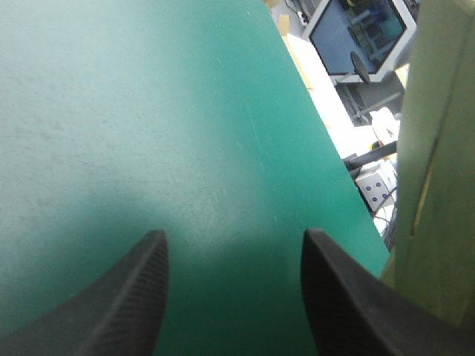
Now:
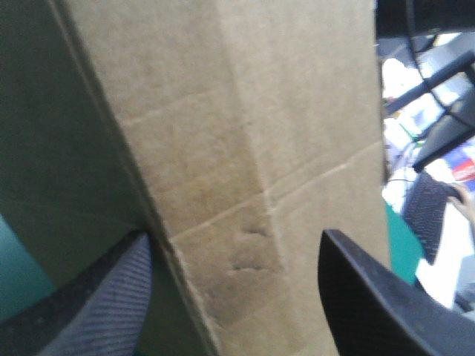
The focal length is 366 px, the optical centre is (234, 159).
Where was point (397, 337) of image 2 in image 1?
on the gripper
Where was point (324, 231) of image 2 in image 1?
on the gripper
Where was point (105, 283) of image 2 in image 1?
on the gripper
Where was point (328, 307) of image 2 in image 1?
on the gripper
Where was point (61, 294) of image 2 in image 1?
on the gripper
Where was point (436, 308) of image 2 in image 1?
on the gripper
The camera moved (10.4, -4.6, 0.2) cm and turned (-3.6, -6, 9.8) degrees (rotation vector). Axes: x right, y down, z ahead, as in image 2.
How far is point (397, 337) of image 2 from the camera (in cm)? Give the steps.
Same point in image 1: it moves with the camera, so can't triangulate
Depth ≈ 6.8 cm
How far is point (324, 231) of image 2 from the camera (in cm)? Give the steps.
Same point in image 1: it moves with the camera, so can't triangulate
Depth ≈ 11.6 cm
